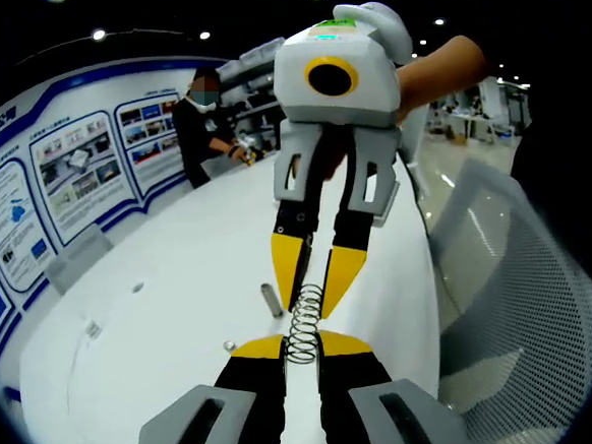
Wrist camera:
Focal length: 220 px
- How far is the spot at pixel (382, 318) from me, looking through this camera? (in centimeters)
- Approximately 23.1 cm.
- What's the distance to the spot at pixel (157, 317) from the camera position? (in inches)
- I'd say 12.2 in.
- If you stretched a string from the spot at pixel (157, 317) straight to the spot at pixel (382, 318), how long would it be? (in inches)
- About 14.9 in.
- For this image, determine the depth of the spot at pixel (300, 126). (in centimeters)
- The depth is 14.1 cm.
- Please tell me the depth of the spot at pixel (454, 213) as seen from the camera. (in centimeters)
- Roughly 29.2 cm from the viewpoint.
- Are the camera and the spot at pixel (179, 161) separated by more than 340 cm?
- no
